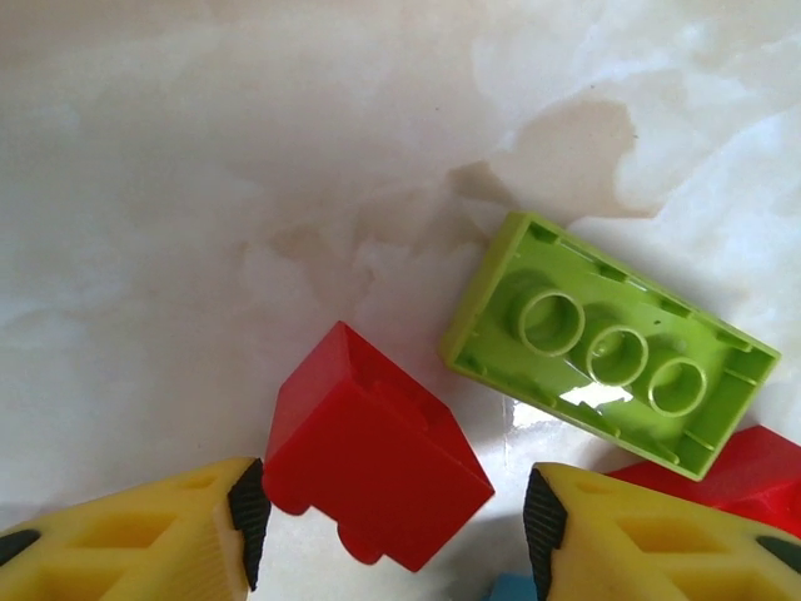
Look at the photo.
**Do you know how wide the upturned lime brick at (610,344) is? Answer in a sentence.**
To fit around the upturned lime brick at (610,344), the fingers should spread 3.3 cm.

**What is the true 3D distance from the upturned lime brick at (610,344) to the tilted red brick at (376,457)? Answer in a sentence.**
In the real scene, the upturned lime brick at (610,344) and the tilted red brick at (376,457) are separated by 5.8 cm, point to point.

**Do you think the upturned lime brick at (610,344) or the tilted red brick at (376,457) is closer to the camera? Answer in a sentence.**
For the upturned lime brick at (610,344) versus the tilted red brick at (376,457), closer to the camera is the tilted red brick.

